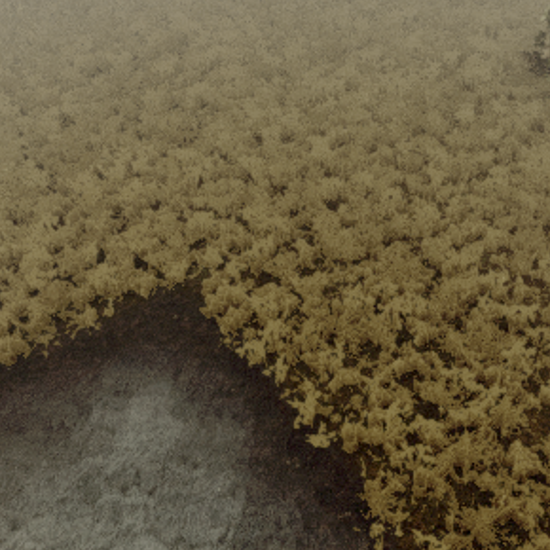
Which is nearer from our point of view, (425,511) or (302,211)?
(425,511)

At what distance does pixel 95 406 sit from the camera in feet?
33.9

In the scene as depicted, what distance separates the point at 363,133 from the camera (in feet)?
45.1

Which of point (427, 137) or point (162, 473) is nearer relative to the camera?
point (162, 473)

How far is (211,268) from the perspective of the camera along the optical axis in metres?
12.0

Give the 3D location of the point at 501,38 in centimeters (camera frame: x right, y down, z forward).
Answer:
(660, -689, 1633)

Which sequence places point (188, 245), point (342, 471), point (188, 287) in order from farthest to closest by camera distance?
point (188, 245), point (188, 287), point (342, 471)

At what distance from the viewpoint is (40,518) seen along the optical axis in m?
9.27

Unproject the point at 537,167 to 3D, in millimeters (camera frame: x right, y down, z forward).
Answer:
(5331, -2181, 11592)

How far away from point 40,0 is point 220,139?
11662mm

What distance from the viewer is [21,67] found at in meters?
18.8

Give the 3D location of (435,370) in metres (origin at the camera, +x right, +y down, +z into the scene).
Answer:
(2.52, 1.44, 9.46)

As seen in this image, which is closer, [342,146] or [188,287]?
[188,287]

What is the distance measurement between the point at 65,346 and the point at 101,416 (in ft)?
5.56

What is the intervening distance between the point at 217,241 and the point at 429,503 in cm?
612

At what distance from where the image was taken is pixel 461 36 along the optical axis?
16563 millimetres

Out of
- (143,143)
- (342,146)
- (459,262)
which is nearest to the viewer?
(459,262)

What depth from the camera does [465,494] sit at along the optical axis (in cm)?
832

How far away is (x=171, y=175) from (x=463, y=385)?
306 inches

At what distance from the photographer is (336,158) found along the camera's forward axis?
1358 centimetres

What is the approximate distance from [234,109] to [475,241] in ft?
23.9

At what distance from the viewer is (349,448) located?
29.1 ft

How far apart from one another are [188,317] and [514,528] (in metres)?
6.19
